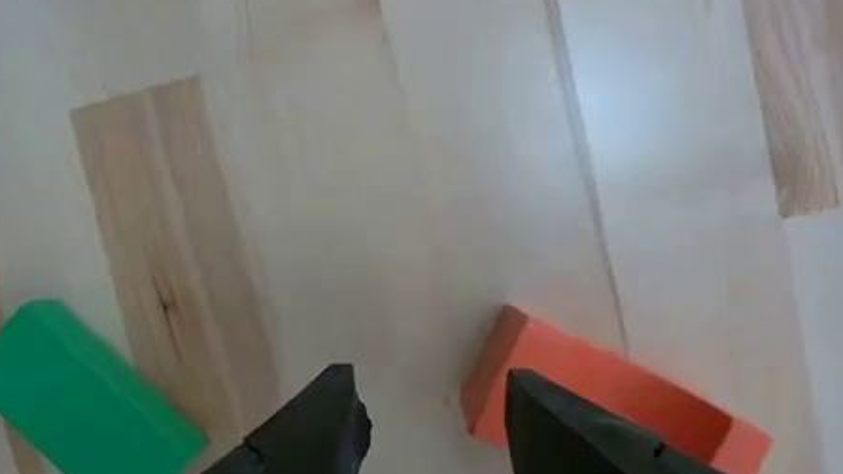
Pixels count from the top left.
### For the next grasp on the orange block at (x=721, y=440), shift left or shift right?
To line up with the orange block at (x=721, y=440), the gripper must shift right.

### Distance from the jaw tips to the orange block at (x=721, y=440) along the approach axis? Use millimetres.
The gripper's remaining advance to be level with the orange block at (x=721, y=440) is 16 millimetres.

